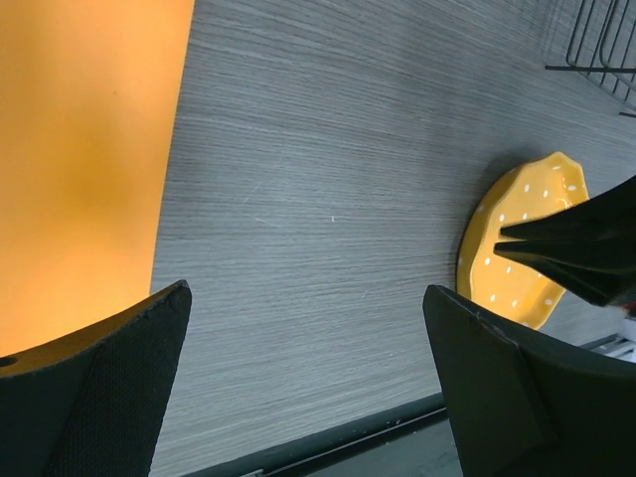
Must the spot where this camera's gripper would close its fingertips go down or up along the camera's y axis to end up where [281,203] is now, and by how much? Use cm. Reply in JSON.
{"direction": "up", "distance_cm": 4.1}

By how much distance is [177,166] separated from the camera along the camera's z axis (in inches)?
7.82

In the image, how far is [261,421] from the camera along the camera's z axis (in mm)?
276

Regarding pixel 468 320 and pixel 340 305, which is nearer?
pixel 468 320

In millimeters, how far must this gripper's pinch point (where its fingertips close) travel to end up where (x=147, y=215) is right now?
99

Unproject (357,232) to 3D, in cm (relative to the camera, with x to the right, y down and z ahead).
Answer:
(2.7, -0.6, 27.6)

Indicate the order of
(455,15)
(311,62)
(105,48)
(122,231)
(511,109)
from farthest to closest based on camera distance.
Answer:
(511,109) > (455,15) > (311,62) > (122,231) > (105,48)

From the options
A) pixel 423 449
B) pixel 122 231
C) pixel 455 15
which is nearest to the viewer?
pixel 122 231

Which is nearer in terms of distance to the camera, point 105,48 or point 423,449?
point 105,48

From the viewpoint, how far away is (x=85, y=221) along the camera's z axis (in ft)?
0.588

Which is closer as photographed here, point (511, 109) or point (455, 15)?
point (455, 15)

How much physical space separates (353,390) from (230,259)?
0.165 meters

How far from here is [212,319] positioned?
233 millimetres

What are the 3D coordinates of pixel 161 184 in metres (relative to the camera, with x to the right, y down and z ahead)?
(-0.078, -0.028, 0.193)

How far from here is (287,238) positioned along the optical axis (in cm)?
24.6

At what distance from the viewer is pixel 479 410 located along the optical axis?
10.1 centimetres

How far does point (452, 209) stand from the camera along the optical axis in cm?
32.7

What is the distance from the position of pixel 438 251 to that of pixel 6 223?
0.949 feet

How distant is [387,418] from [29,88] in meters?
0.355

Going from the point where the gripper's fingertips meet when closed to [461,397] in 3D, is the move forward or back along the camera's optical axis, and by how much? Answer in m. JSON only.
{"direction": "back", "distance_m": 0.037}

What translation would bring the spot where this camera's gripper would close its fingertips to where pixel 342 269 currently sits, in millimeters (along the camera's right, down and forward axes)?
(20, 3, 129)

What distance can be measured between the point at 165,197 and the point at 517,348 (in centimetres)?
17.4

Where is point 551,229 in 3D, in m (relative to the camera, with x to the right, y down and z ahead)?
(0.156, -0.008, 0.261)

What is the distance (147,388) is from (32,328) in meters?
0.112

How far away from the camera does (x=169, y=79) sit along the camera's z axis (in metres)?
0.179

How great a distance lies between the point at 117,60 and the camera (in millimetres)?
166

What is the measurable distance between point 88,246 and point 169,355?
3.56 inches
